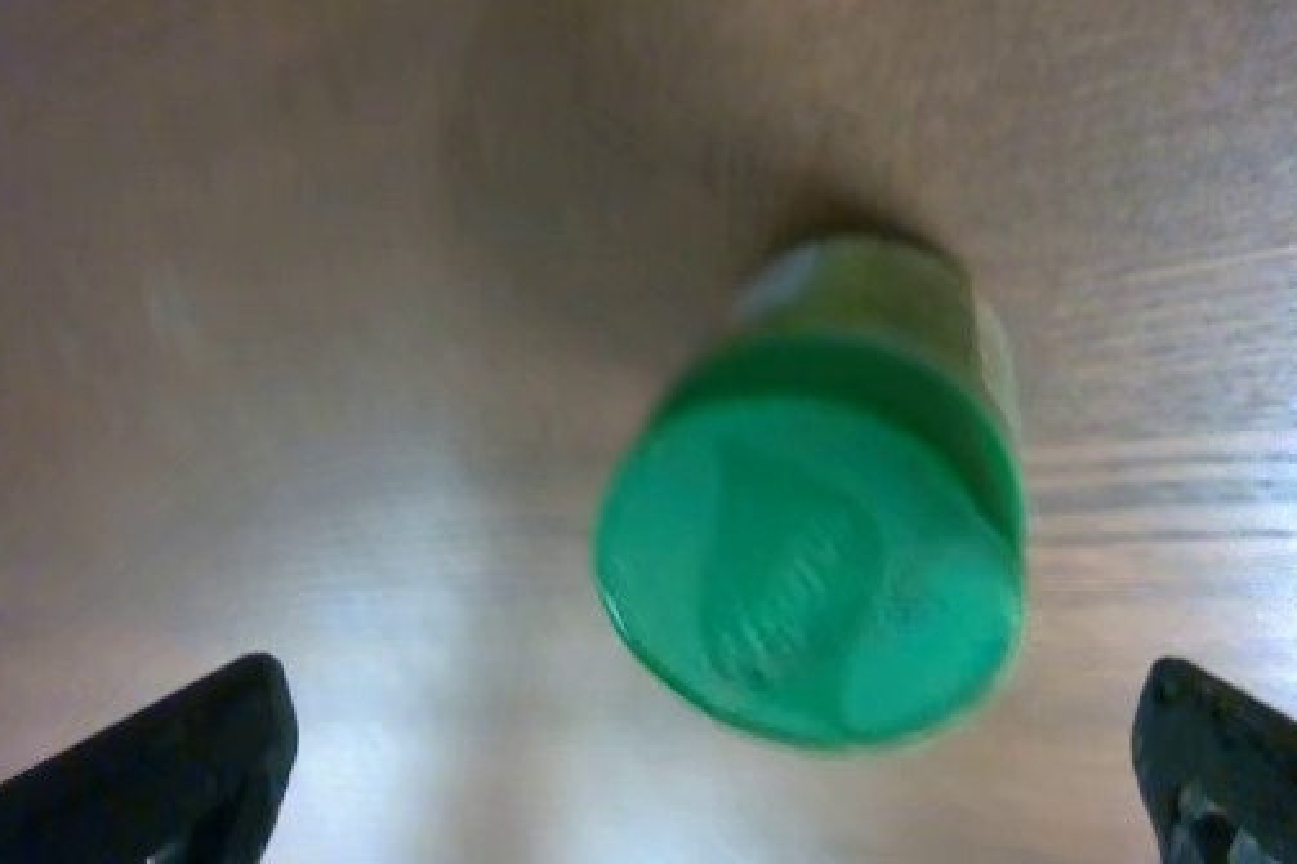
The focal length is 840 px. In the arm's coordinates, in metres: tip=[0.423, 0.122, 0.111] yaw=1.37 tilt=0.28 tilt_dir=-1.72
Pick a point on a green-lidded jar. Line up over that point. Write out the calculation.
Green-lidded jar: pixel (810, 524)
Where the gripper would land: (764, 547)
Offset right in the image ≈ 0.007 m
Offset up in the image ≈ 0.005 m
Image right, in the arm's axes = (cos(yaw), sin(yaw)) = (cos(1.37), sin(1.37)) = (0.199, 0.980)
Image up, in the arm's axes = (-sin(yaw), cos(yaw)) = (-0.980, 0.199)
Move = offset right × image right + offset up × image up = 0.007 × (0.199, 0.980) + 0.005 × (-0.980, 0.199) = (-0.004, 0.008) m
Target = tip + move = (0.423, 0.122) + (-0.004, 0.008) = (0.419, 0.130) m
Distance to move = √((-0.004)² + 0.008²) = 0.009 m
Lined up before the move (within 0.02 m)? 0.009 < 0.02, so yes
